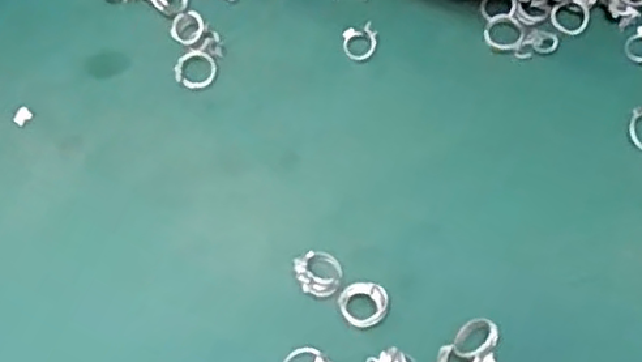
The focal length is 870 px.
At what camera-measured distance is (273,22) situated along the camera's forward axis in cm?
47.2

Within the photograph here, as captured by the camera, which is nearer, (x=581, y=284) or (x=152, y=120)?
(x=581, y=284)

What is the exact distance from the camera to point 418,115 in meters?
0.448

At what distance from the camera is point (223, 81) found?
1.489ft

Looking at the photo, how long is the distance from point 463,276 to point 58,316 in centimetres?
18.7

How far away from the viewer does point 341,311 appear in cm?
39.2

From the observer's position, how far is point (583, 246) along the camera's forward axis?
414mm

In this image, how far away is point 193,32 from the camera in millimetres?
461

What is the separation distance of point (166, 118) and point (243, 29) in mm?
67

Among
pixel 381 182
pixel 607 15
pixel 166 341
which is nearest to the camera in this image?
pixel 166 341

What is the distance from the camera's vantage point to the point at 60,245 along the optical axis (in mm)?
415

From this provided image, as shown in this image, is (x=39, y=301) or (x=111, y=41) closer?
(x=39, y=301)

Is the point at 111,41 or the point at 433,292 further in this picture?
the point at 111,41

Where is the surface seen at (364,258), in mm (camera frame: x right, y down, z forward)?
(21, 36, 410)

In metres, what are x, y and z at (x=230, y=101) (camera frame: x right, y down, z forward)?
(-0.047, -0.041, 0.450)

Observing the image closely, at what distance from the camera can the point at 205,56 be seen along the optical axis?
18.03 inches

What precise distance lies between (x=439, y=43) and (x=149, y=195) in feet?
0.571

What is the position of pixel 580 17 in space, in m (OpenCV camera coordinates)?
(0.143, -0.090, 0.473)

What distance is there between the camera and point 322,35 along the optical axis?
18.38 inches

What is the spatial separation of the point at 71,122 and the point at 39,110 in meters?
0.017

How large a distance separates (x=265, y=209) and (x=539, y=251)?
5.25 inches

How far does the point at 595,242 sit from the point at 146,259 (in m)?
0.214

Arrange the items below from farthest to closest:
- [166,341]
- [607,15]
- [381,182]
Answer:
1. [607,15]
2. [381,182]
3. [166,341]
